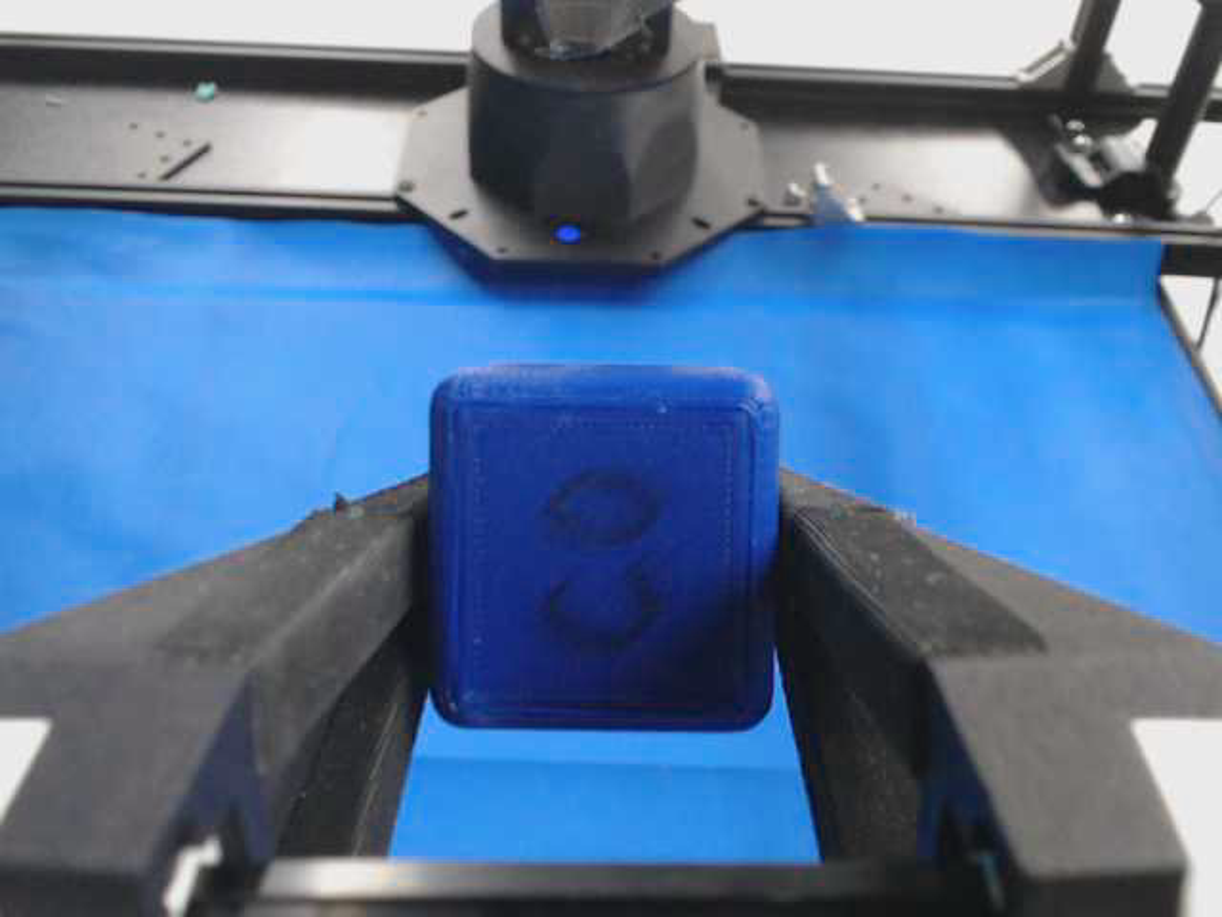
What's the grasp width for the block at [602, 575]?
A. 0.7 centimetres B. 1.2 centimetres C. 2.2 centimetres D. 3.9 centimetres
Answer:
D
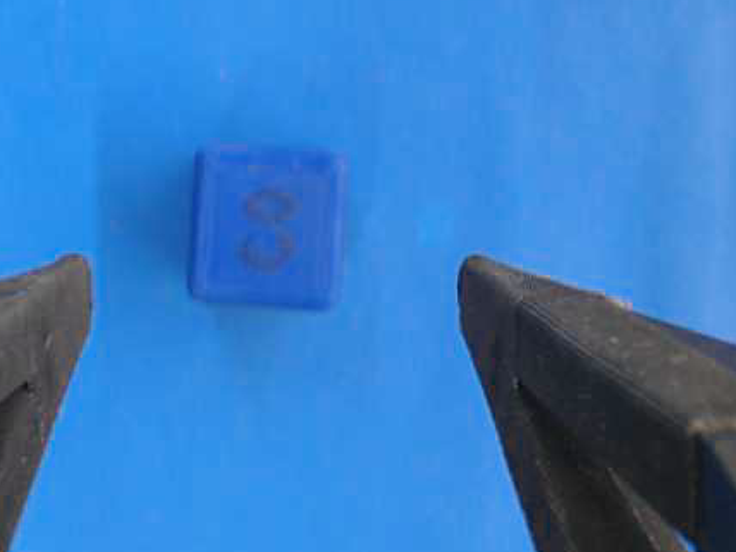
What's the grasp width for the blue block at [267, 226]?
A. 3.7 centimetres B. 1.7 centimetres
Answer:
A
